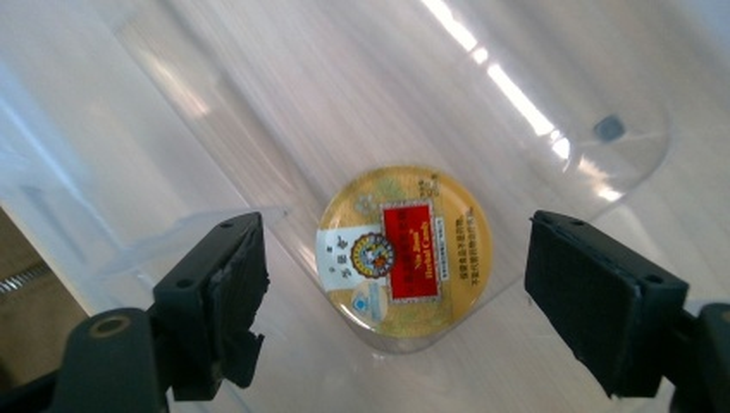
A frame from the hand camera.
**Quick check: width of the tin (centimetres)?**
around 6.8 centimeters

